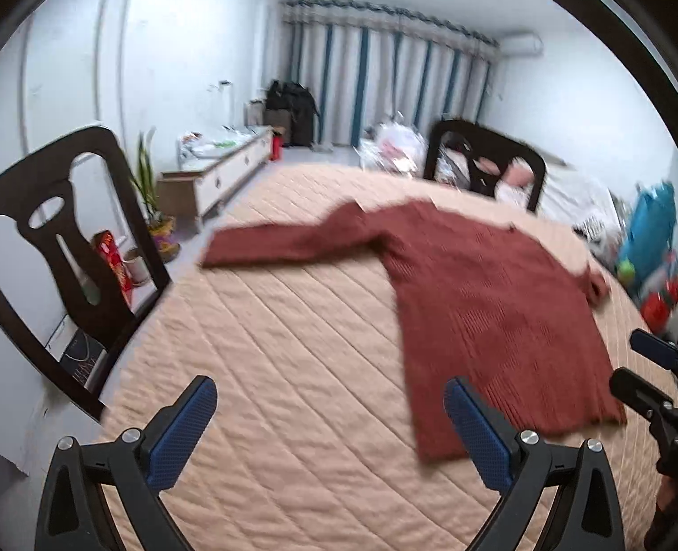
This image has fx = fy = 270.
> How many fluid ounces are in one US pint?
16 US fluid ounces.
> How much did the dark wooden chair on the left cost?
Can't tell from the photo.
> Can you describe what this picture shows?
A reddish knitted sweater lies spread out on a table with a quilted peach cover, with dark wooden chairs around it, striped curtains at the back of the room and gripper jaws in the foreground.
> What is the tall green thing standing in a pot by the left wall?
It is a potted plant with long, upright leaves.
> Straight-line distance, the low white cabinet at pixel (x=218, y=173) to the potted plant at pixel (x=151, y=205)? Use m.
~0.531 metres
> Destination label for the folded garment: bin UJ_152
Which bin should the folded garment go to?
The folded garment should go to bin UJ_152.
